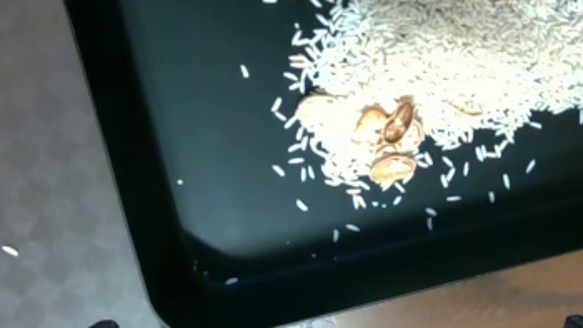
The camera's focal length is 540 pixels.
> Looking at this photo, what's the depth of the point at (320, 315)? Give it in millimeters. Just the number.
215
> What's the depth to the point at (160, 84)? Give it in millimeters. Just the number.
245
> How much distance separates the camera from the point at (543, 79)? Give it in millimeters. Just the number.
243
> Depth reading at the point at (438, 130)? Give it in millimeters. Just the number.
246
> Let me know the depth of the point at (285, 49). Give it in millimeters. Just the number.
243
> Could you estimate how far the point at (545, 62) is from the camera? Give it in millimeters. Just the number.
241
